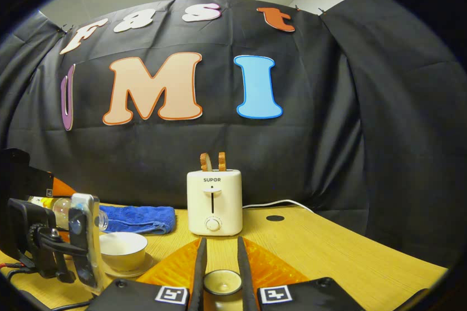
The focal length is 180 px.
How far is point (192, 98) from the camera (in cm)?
59.8
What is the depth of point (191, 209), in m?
0.41
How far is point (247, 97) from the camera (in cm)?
61.4
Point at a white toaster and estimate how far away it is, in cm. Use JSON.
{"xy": [215, 210], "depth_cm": 38.6}
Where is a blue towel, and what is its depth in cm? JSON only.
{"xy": [141, 220], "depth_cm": 41.5}
